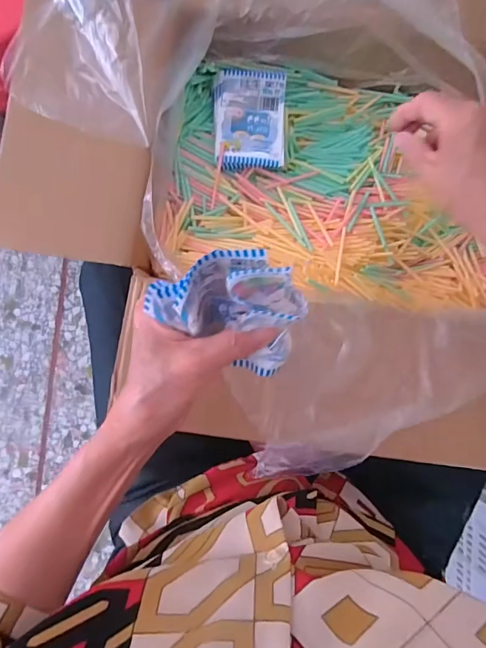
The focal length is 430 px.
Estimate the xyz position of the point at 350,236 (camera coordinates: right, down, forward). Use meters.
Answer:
(0.112, -0.090, 0.445)

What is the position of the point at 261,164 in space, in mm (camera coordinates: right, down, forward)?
(20, -165, 443)

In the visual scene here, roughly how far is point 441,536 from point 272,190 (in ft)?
1.532

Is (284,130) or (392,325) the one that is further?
(284,130)

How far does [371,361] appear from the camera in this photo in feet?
1.200

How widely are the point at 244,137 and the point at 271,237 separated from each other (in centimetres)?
10.6

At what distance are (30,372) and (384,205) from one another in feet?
2.991

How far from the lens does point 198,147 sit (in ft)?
1.473

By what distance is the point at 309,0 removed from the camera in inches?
14.19

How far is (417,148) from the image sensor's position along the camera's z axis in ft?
1.135

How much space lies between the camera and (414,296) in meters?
0.471

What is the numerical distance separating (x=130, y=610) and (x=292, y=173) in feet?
1.349

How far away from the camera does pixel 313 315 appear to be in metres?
0.372

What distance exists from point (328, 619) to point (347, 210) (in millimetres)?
365

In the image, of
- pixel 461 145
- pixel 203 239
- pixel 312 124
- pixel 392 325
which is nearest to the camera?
pixel 461 145

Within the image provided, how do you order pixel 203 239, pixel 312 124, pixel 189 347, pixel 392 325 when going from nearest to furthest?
pixel 189 347, pixel 392 325, pixel 203 239, pixel 312 124

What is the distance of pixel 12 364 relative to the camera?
1.037 m

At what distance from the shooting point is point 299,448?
1.151 feet

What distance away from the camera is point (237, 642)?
210 millimetres

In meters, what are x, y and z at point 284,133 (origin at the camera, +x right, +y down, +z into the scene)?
(0.043, -0.198, 0.446)

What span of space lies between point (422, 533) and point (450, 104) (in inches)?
19.10

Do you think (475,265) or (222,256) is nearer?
(222,256)

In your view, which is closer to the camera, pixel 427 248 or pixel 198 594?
pixel 198 594
